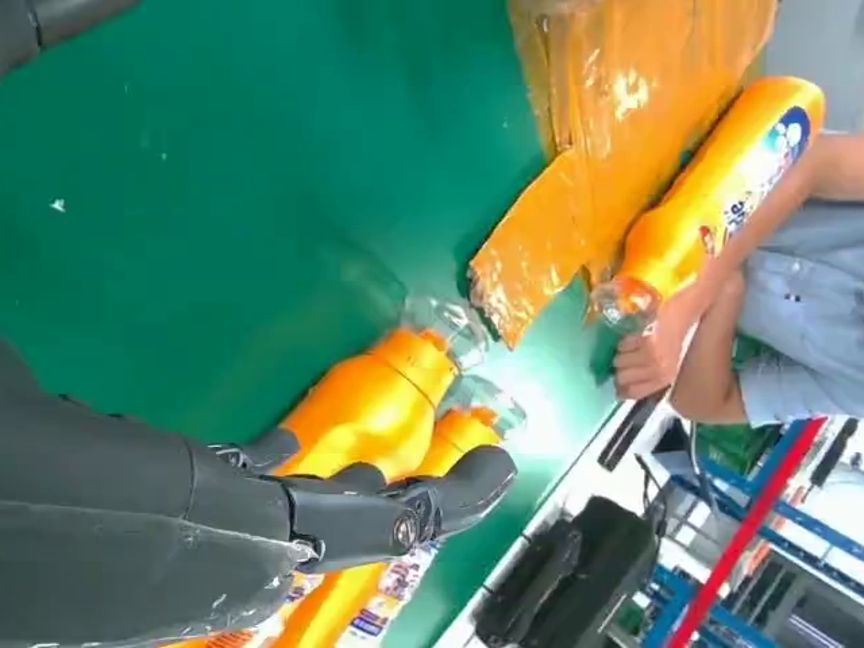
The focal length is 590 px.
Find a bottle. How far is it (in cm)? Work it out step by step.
Location: (767, 127)
Edge pixels: (679, 178), (739, 227)
Size in pixels = sqrt((739 - 679)**2 + (227 - 178)**2) = 77 px
Actual size ~ 7.3 cm
Distance = focal length * actual size / size in pixels = 590 * 7.3 / 77 = 55.9 cm
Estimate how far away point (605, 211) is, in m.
0.52
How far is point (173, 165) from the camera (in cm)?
25.1
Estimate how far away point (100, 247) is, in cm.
24.6
